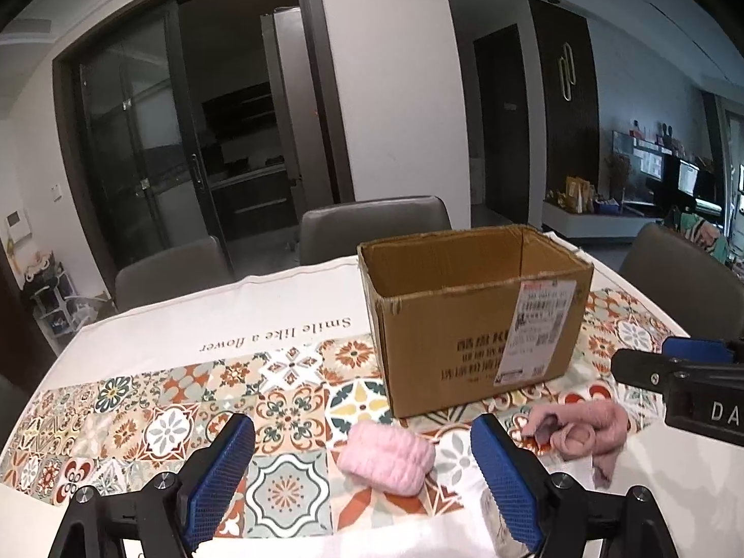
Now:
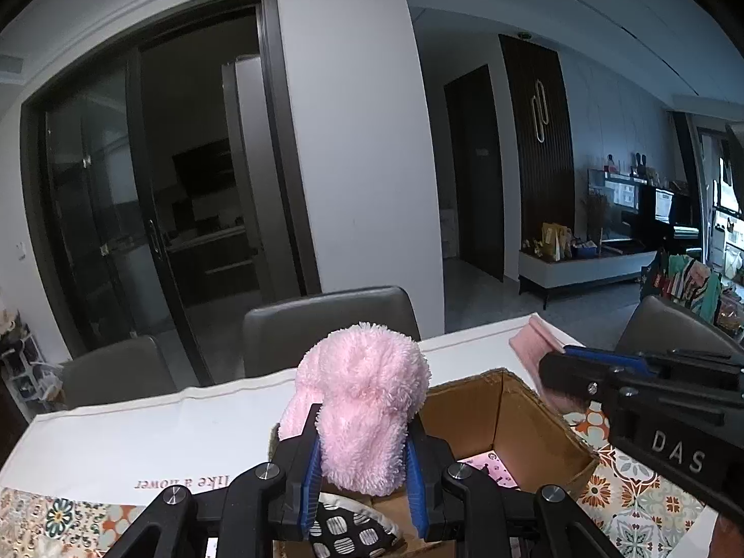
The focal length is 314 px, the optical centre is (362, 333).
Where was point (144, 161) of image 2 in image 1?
[187, 101]
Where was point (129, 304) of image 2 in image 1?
[168, 234]
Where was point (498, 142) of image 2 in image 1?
[526, 97]
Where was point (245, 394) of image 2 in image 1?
[303, 276]
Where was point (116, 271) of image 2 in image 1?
[156, 204]
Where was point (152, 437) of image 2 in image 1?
[214, 315]
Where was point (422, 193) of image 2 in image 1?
[453, 135]
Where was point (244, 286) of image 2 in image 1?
[274, 225]
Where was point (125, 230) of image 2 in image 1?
[167, 165]
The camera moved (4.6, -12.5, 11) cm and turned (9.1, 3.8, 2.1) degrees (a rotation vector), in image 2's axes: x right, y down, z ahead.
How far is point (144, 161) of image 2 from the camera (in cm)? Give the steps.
Same point in image 1: (187, 101)
Lens distortion: too large to triangulate
Estimated depth ≈ 102.1 cm
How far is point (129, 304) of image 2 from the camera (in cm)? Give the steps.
Same point in image 1: (168, 234)
Lens distortion: too large to triangulate
Estimated depth ≈ 132.8 cm
